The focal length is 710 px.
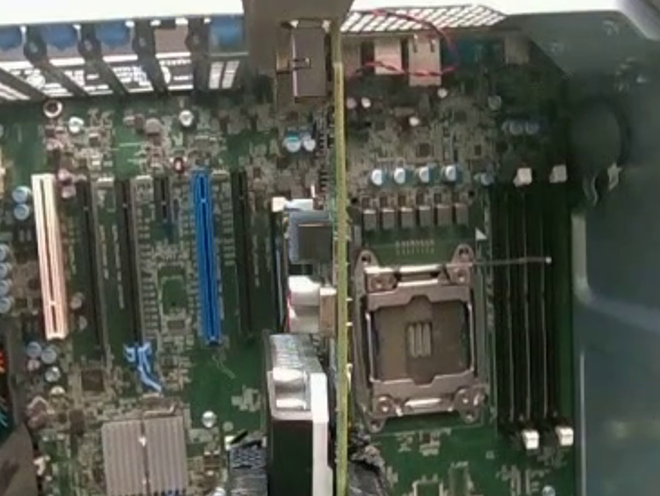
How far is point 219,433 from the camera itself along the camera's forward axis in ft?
1.286

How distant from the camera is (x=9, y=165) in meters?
0.362

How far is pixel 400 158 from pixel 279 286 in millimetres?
97

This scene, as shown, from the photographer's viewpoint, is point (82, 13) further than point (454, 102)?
No

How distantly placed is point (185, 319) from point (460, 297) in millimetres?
153

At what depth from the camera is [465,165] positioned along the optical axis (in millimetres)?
404

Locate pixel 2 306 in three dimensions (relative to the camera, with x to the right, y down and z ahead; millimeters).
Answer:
(-172, 31, 360)

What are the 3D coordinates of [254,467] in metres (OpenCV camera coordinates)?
(-0.015, 0.042, 0.137)

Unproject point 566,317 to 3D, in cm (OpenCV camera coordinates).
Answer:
(13.5, 4.0, 42.1)

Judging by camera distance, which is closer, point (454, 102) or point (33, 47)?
point (33, 47)

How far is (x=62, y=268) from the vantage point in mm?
364

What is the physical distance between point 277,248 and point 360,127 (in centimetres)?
7.9

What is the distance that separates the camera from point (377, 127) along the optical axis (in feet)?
1.293

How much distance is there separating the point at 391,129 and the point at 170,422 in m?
0.201

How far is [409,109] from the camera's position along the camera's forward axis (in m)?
0.396

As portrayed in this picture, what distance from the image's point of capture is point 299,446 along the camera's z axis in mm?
119

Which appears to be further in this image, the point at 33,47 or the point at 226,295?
the point at 226,295

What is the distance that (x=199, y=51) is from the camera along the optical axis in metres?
0.272

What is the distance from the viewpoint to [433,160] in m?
0.401

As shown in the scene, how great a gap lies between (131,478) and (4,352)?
98 mm

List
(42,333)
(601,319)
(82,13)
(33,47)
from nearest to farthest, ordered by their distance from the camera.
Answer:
(82,13), (33,47), (42,333), (601,319)

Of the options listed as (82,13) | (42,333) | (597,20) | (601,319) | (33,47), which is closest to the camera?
(82,13)

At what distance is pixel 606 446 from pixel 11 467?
309 millimetres
